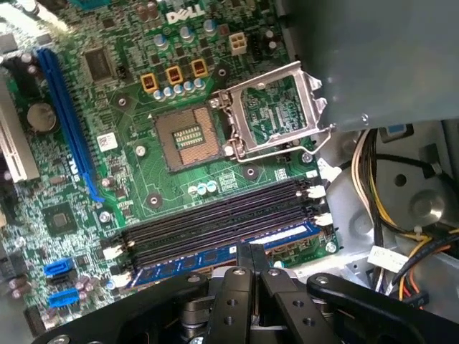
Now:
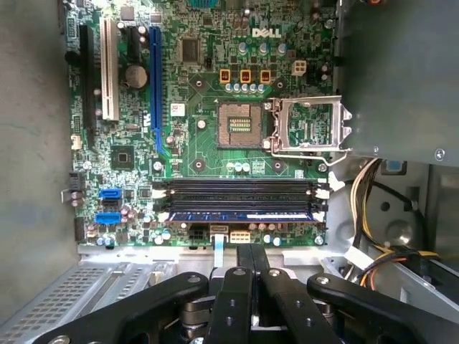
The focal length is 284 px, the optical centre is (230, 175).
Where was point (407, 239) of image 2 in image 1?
[439, 212]
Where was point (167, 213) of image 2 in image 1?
[130, 274]
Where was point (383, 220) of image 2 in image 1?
[403, 197]
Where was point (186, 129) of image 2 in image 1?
[125, 162]
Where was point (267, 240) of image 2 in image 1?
hidden
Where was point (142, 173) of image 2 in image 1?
[89, 231]
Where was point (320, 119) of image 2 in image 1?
[285, 99]
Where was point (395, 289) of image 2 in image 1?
[448, 288]
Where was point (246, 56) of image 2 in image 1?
[169, 51]
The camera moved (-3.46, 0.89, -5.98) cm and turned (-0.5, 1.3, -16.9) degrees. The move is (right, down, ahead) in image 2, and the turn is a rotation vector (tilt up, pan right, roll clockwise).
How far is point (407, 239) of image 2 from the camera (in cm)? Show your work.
In image 1: (439, 212)
Lens distortion: small
Without the rotation = (439, 212) rotated by (0.5, -1.3, 16.9) degrees = (410, 266)
Parallax in y = 266 − 239 = 27 px
Pixels from centre = 266 − 175 = 91 px
Depth = (focal length × move down − pixels from centre × move ahead) / parallax = (284 × 0.89 − 91 × (-5.98)) / 27 = (252.76 − (-544.18)) / 27 = 796.94 / 27 = 29.5 cm
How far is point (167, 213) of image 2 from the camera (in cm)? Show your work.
In image 1: (130, 274)
Lens distortion: small
Without the rotation = (130, 274) rotated by (0.5, -1.3, 16.9) degrees = (99, 238)
Parallax in x = 99 − 167 = -68 px
Pixels from centre = 99 − 230 = -131 px
Depth = (focal length × move right − pixels from centre × move ahead) / parallax = (284 × (-3.46) − (-131) × (-5.98)) / (-68) = (-982.64 − 783.38) / (-68) = -1766.02 / (-68) = 26.0 cm
